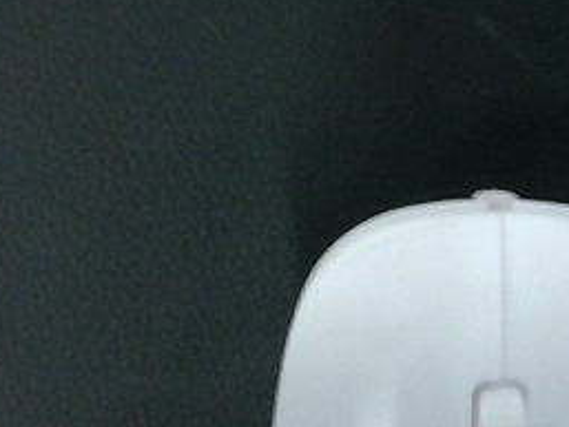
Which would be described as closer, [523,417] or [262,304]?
[523,417]

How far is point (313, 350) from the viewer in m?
0.134

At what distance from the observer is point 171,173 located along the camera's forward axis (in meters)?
0.159

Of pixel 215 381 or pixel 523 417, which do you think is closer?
pixel 523 417

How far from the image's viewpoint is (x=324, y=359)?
0.440 feet

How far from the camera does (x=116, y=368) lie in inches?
6.60

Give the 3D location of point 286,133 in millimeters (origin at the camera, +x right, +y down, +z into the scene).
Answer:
(0, -12, 156)

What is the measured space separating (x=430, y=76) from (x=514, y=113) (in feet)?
0.047

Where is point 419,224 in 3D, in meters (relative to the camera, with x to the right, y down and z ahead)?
(0.017, 0.001, 0.132)

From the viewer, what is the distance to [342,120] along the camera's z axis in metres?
0.155

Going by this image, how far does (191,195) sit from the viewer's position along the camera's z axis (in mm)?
160

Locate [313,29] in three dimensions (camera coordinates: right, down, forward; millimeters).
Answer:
(4, -27, 152)

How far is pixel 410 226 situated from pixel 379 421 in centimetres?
2.6

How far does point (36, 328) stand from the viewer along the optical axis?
16.7 cm

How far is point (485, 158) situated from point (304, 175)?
2.8 centimetres

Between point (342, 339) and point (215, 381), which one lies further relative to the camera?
point (215, 381)

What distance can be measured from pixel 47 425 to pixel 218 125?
56mm

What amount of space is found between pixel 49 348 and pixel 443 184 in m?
0.067

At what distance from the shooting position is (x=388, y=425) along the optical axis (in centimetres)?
13.4

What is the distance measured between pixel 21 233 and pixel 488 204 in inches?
2.87

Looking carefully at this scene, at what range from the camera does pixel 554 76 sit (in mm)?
152
